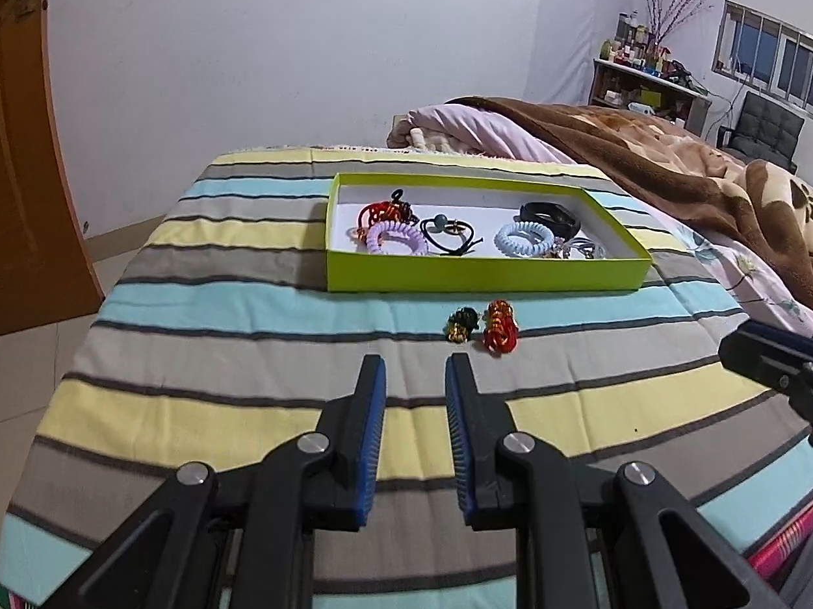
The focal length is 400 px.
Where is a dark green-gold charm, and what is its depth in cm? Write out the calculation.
Location: (462, 324)
Edge pixels: (447, 339), (475, 311)
Apparent span = √((475 - 447)² + (339 - 311)²) = 40 px
Physical span ≈ 2.7 cm
Depth = focal length · physical span / apparent span = 400 · 2.7 / 40 = 27.0 cm
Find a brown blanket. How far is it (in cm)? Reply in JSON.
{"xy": [712, 167], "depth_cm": 93.9}
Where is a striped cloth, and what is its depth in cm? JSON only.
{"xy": [225, 401], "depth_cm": 19.6}
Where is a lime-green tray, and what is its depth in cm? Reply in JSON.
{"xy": [485, 274], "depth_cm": 29.1}
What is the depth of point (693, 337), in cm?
27.7
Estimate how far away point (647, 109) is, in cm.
203.6
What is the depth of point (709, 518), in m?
0.142
